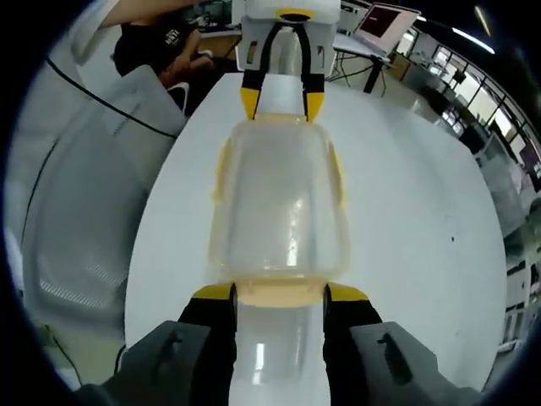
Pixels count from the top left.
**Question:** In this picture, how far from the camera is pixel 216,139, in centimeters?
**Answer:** about 29.7 centimeters

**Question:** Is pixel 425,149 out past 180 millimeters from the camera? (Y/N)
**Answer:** Y

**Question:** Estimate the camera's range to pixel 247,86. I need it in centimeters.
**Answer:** about 15.8 centimeters

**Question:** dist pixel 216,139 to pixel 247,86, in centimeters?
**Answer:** about 15.9 centimeters

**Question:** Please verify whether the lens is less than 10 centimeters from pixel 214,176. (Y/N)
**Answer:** N

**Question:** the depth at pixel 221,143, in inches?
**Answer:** about 11.6 inches

